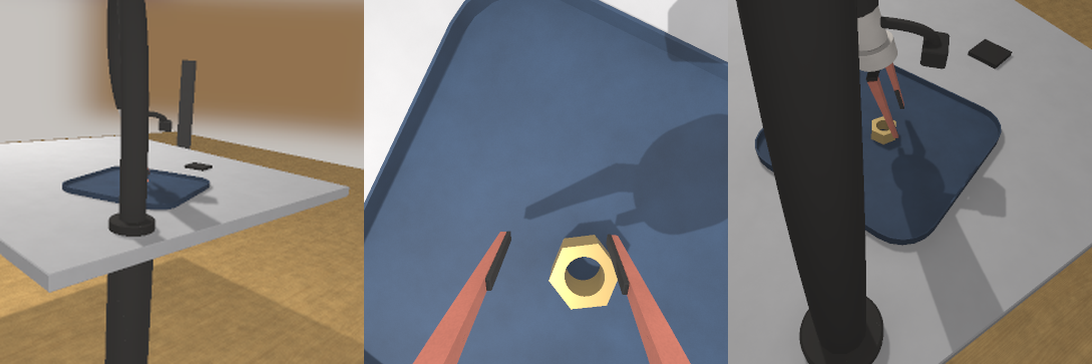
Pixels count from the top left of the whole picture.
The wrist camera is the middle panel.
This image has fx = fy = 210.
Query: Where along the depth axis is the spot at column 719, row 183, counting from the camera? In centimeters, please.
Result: About 13.2 cm.
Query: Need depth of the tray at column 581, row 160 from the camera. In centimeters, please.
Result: About 14.4 cm.
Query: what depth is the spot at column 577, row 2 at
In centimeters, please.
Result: About 13.8 cm.
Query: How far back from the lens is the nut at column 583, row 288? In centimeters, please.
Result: About 13.5 cm.
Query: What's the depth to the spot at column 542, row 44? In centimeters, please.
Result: About 14.6 cm.
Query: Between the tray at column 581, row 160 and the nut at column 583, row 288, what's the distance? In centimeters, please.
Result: About 8.7 cm.
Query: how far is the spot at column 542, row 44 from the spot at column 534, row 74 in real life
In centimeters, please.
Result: About 2.2 cm.
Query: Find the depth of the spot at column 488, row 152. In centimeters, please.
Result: About 15.3 cm.
